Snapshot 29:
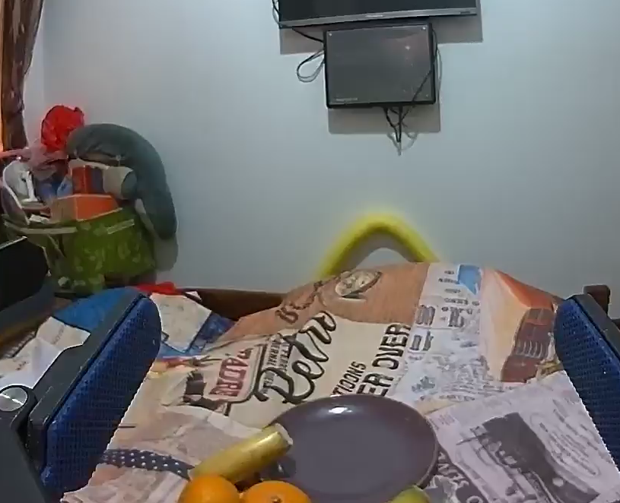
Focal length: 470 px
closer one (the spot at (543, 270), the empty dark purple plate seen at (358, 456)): the empty dark purple plate seen at (358, 456)
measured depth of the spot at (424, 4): 5 feet
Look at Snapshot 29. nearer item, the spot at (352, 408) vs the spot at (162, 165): the spot at (352, 408)
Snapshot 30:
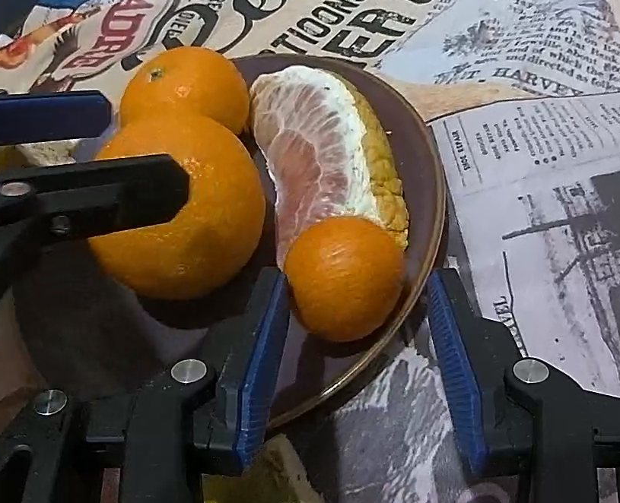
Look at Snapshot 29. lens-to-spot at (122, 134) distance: 6 feet
